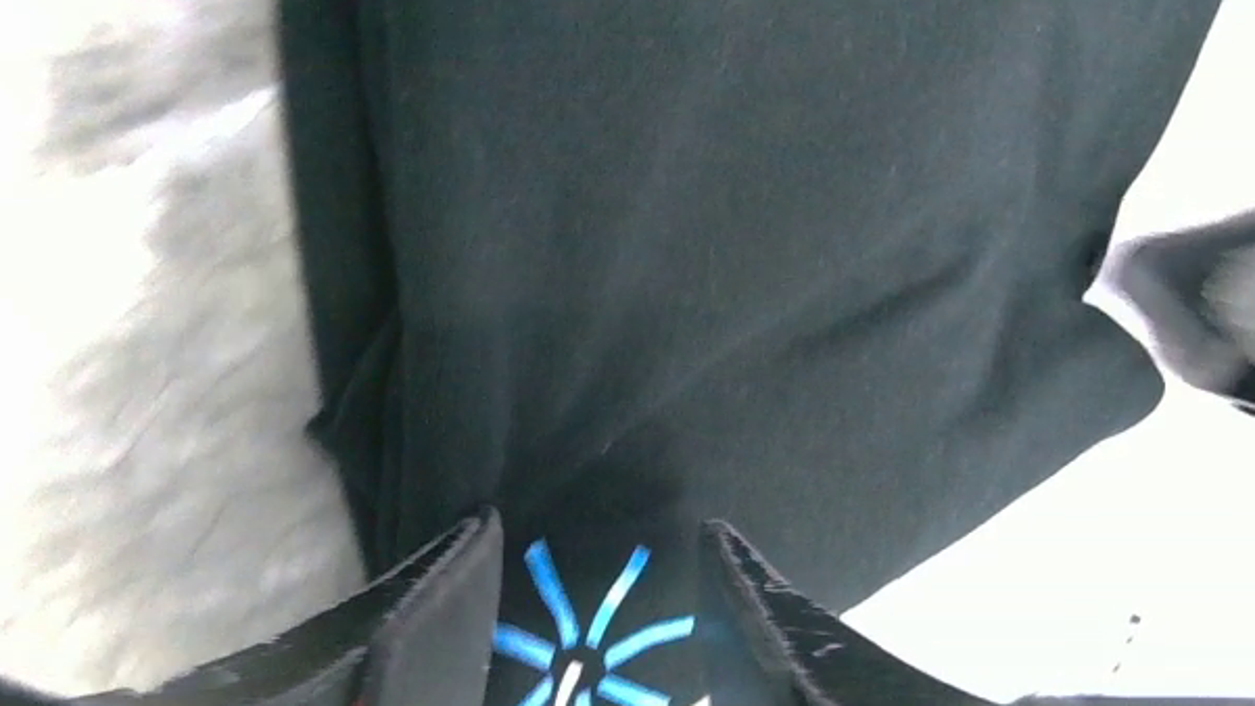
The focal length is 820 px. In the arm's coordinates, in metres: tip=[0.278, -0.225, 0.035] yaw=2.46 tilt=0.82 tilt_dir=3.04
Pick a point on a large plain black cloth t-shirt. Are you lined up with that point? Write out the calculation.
Large plain black cloth t-shirt: at (694, 228)
Spot straight below the gripper: (536, 495)
Gap right in the picture ~ 0.038 m
Gap up in the picture ~ 0.048 m
Picture right, in the arm's axes = (cos(yaw), sin(yaw)) = (cos(2.46), sin(2.46)) = (-0.777, 0.630)
Picture up, in the arm's axes = (-sin(yaw), cos(yaw)) = (-0.630, -0.777)
Move = gap right * picture right + gap up * picture up = 0.038 * (-0.777, 0.630) + 0.048 * (-0.630, -0.777) = (-0.060, -0.013) m
Target = tip + move = (0.278, -0.225) + (-0.060, -0.013) = (0.218, -0.238) m
Distance to move = sqrt((-0.060)**2 + (-0.013)**2) = 0.061 m
Lined up (within 0.02 m)? 0.061 >= 0.02, so no
